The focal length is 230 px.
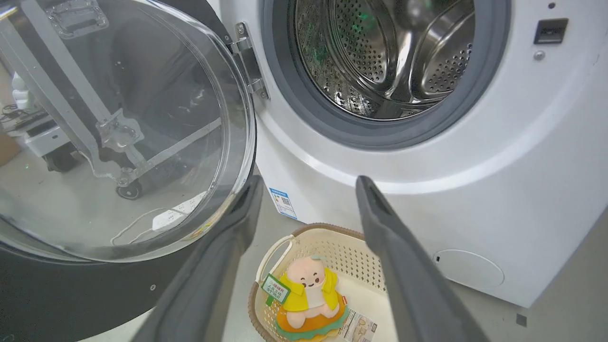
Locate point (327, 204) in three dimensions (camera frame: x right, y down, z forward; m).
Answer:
(0.059, 0.083, 0.541)

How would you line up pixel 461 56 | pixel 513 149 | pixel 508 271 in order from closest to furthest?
pixel 513 149 < pixel 508 271 < pixel 461 56

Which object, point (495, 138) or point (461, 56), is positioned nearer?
point (495, 138)

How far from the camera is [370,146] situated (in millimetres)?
401

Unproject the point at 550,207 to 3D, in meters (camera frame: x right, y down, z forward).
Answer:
(0.305, 0.049, 0.271)

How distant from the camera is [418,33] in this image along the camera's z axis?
1.818ft

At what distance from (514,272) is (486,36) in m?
0.364

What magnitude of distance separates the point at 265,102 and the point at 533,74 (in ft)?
1.341

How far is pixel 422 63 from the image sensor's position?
58.9cm

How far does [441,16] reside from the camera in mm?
498

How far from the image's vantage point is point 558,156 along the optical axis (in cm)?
23.5

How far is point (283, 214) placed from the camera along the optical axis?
76.3 cm

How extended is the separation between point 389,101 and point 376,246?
0.684m

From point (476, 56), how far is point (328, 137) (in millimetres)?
252

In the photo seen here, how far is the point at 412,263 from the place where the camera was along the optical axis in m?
0.067

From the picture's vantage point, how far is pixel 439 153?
13.16 inches

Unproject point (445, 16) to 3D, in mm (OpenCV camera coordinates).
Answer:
(313, -332, 495)

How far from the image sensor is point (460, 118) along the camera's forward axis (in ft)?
0.970

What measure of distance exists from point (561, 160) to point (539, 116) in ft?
0.175

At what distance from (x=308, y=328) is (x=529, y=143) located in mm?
438

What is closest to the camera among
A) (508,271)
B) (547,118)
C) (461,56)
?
(547,118)

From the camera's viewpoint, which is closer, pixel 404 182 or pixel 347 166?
pixel 404 182

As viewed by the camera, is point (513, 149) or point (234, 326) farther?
point (234, 326)
